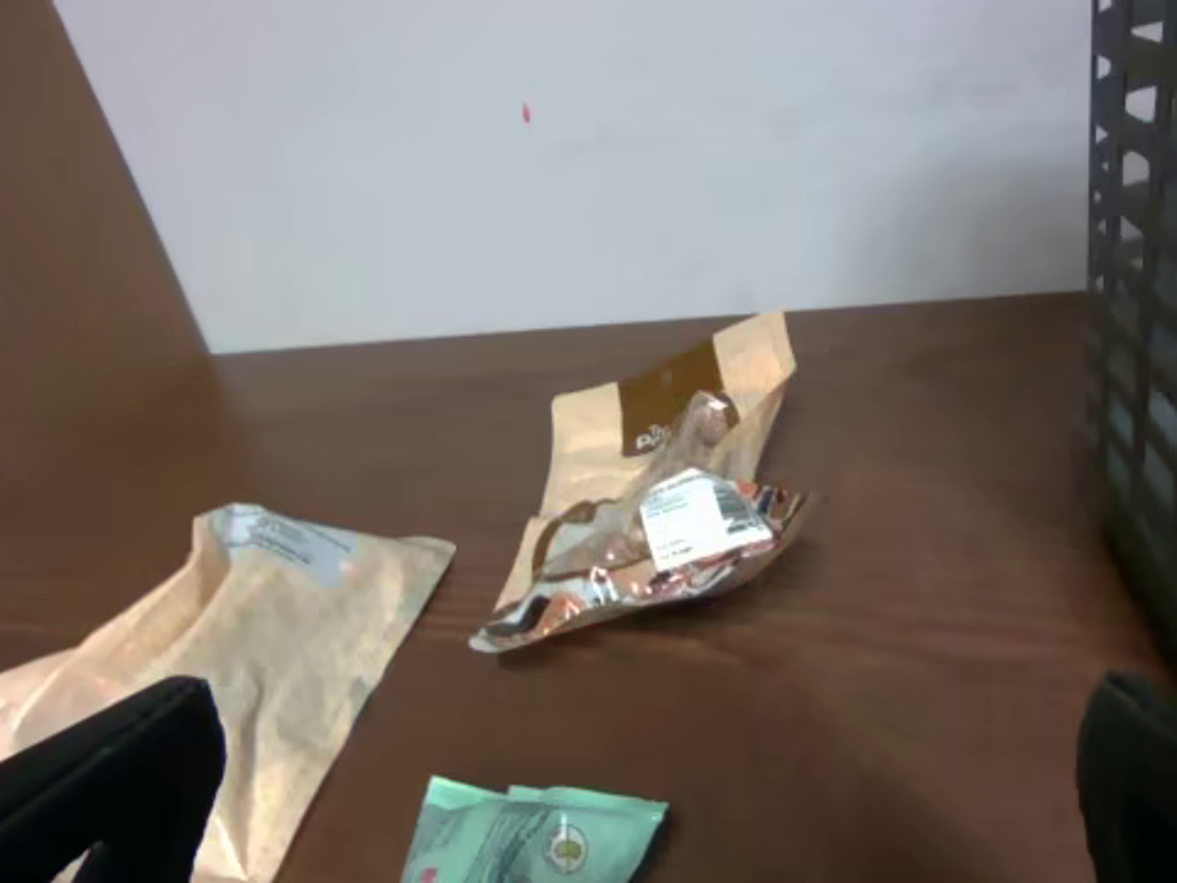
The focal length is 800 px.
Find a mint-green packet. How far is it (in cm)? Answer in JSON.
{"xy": [530, 835], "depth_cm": 23.2}
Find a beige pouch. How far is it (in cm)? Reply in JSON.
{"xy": [280, 616], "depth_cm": 34.8}
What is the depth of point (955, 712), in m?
0.29
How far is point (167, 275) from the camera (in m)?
0.70
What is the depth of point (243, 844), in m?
0.28
